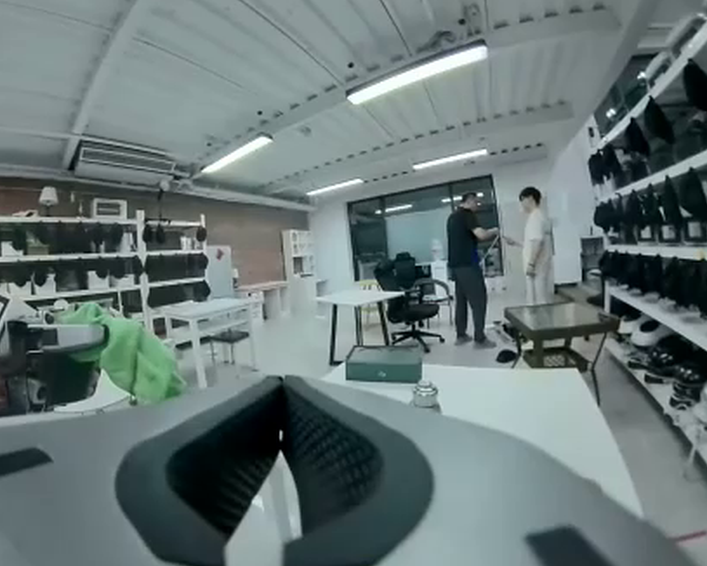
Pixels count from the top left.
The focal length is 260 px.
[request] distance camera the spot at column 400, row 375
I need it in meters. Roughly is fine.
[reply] Estimated at 0.8 m.
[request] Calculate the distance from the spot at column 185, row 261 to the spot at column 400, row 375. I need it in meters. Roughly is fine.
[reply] I'd say 3.5 m.
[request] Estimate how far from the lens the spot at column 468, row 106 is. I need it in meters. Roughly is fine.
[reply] I'd say 3.0 m.
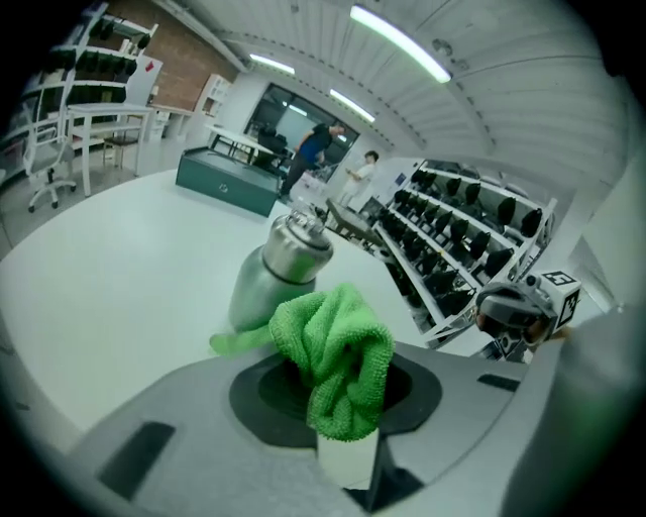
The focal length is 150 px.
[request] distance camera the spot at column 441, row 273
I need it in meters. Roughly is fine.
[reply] Estimated at 1.2 m.
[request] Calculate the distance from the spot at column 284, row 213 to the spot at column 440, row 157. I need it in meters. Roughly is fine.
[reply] I'd say 3.8 m.
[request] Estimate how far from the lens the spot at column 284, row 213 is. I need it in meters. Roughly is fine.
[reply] I'd say 0.4 m.
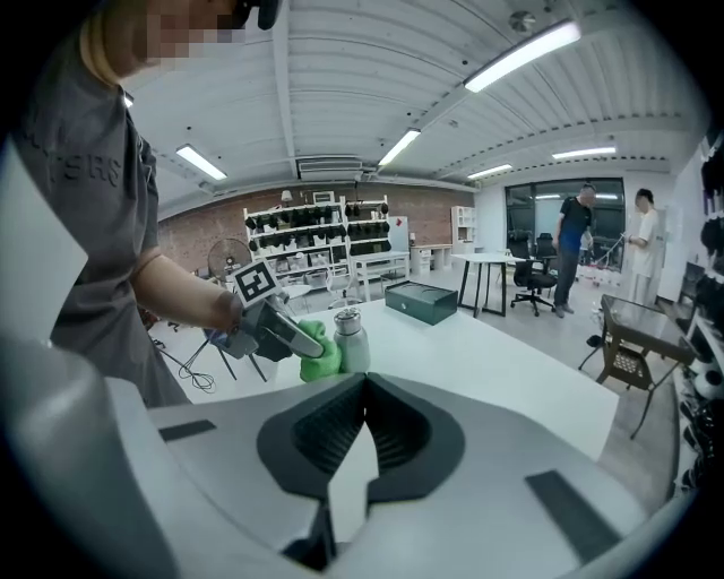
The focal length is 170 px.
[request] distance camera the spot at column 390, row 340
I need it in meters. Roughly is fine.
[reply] Estimated at 0.5 m.
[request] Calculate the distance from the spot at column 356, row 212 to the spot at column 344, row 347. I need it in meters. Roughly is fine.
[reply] I'd say 3.6 m.
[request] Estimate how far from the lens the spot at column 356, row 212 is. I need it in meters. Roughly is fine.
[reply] I'd say 3.5 m.
